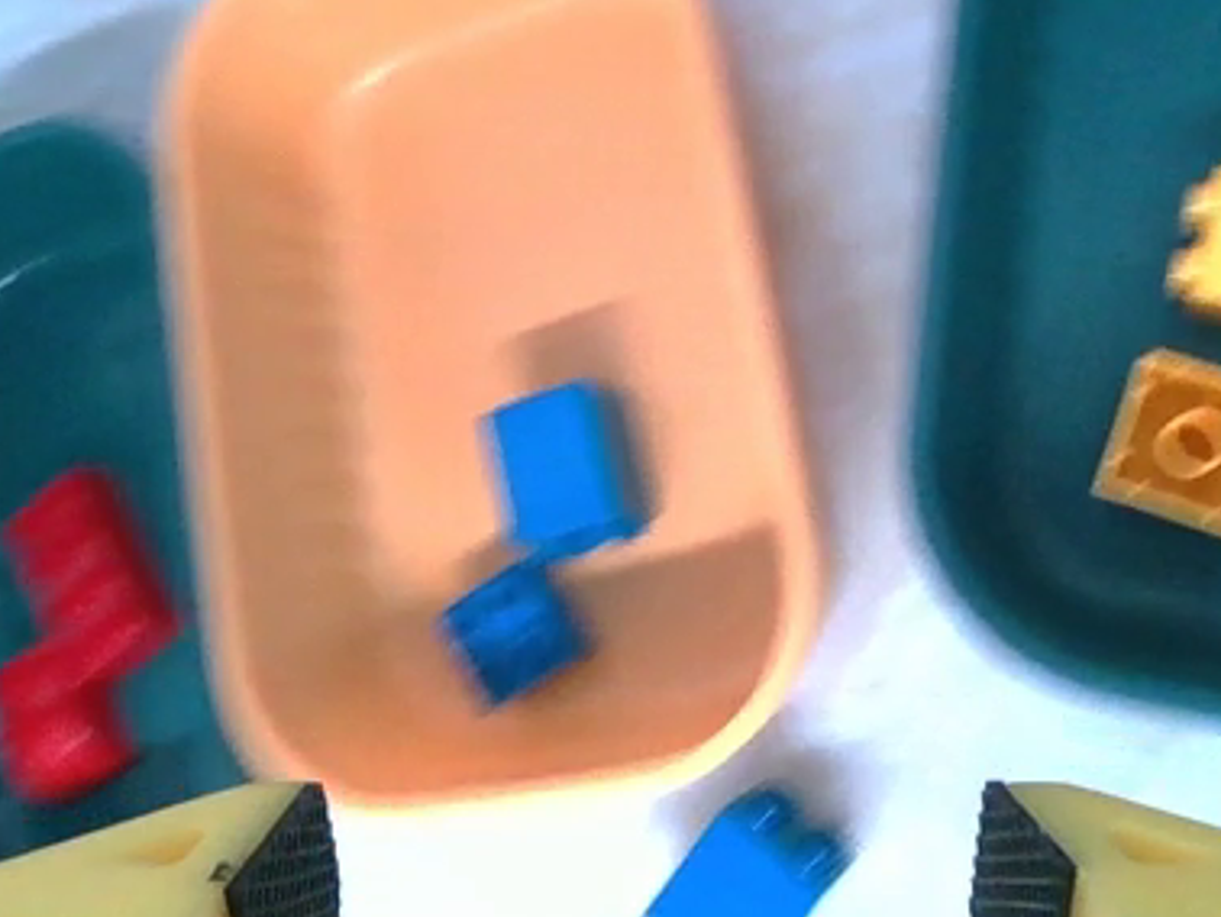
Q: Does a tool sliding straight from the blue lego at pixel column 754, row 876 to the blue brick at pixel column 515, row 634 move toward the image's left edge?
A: yes
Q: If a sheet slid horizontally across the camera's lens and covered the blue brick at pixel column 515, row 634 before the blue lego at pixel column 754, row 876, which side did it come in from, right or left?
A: left
